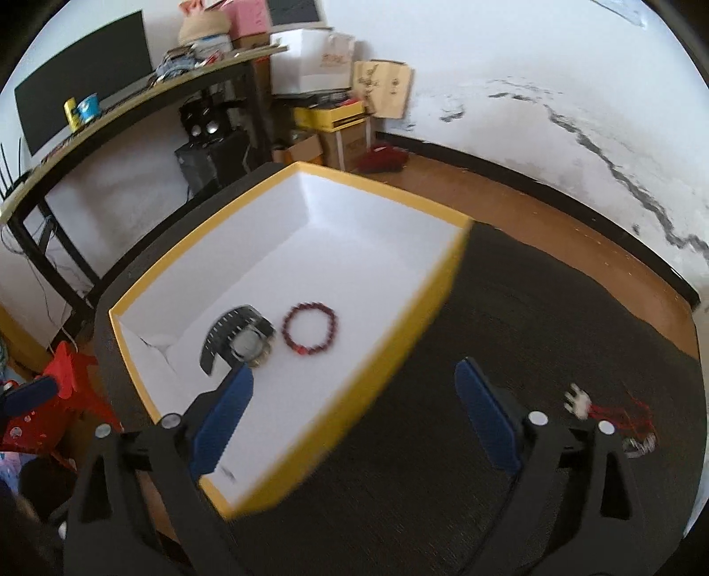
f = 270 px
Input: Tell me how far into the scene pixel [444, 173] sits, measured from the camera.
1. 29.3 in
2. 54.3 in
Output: 2. 54.3 in
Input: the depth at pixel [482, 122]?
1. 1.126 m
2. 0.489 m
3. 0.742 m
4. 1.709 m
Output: 1. 1.126 m
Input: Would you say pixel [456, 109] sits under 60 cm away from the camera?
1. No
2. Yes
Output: 1. No
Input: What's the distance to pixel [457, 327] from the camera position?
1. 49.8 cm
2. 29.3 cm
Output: 2. 29.3 cm
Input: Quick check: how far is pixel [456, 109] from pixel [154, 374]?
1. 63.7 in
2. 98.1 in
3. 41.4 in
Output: 1. 63.7 in
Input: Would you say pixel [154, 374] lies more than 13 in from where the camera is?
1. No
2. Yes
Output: 1. No
